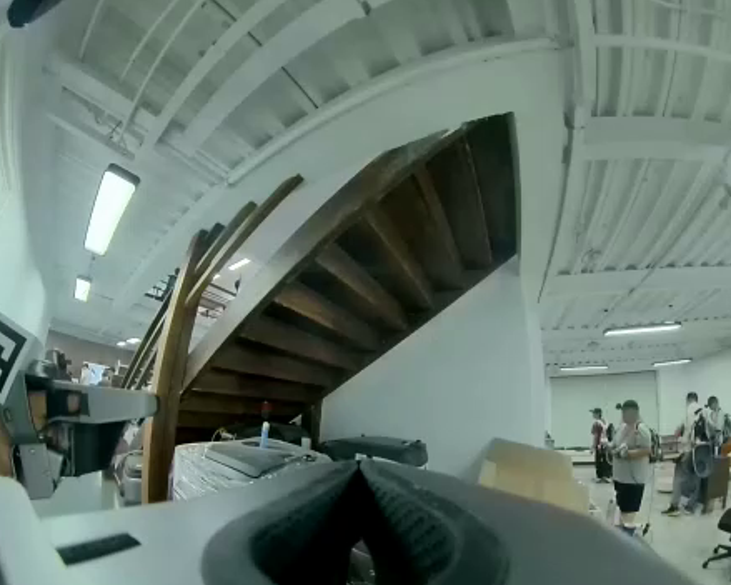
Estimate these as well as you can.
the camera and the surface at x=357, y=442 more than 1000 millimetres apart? yes
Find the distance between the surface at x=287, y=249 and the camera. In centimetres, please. The camera is 112.4 centimetres from the surface at x=287, y=249.
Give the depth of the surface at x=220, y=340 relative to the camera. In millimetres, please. About 1151 millimetres.
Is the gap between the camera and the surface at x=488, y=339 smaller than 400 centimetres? yes
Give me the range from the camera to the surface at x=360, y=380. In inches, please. The surface at x=360, y=380 sits about 81.6 inches away.
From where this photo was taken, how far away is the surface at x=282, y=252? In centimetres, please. Close to 113.3 centimetres.
